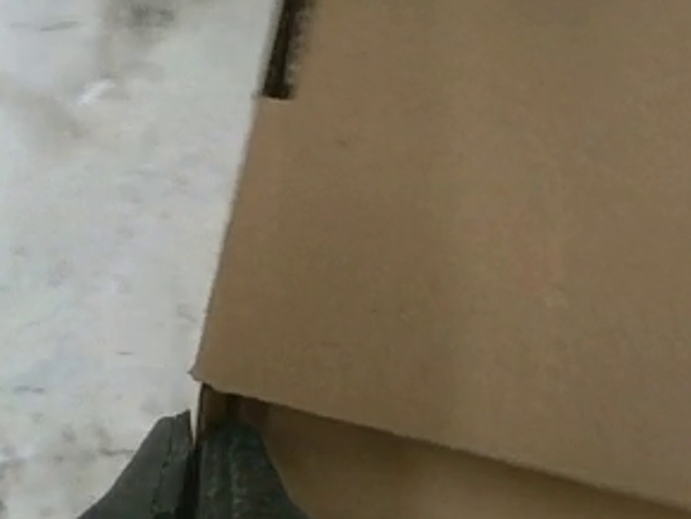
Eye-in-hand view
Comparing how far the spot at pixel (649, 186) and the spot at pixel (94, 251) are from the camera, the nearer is the spot at pixel (649, 186).
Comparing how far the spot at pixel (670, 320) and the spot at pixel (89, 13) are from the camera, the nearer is the spot at pixel (670, 320).
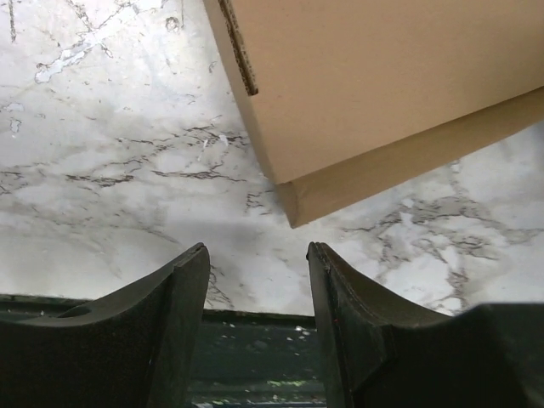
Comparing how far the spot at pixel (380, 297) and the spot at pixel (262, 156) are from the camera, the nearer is the spot at pixel (380, 297).
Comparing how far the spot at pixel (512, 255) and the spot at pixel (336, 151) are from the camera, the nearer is the spot at pixel (336, 151).
